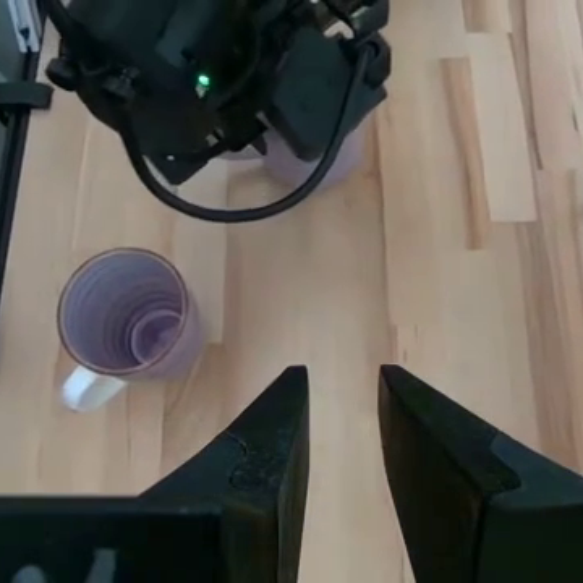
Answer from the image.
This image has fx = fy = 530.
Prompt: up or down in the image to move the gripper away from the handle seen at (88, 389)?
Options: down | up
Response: up

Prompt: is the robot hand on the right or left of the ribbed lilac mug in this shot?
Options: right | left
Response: right

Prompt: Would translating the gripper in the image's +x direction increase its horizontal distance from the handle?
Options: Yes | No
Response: Yes

